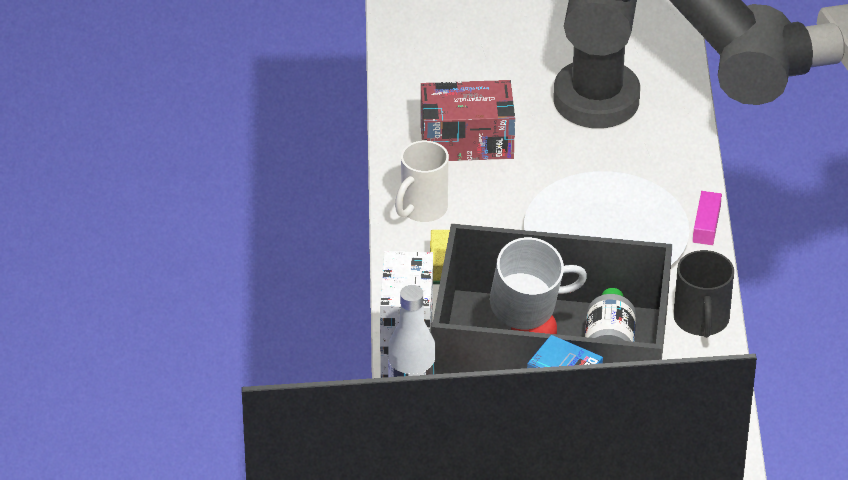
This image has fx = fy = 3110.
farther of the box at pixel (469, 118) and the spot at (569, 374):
The box at pixel (469, 118).
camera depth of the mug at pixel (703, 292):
4.16 metres.
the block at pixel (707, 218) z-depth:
4.35 metres.
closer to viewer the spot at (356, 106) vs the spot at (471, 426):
The spot at (471, 426).
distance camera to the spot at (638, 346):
4.03 metres.
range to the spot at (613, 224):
4.37 metres.
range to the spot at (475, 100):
4.45 metres.
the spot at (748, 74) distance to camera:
4.28 metres.
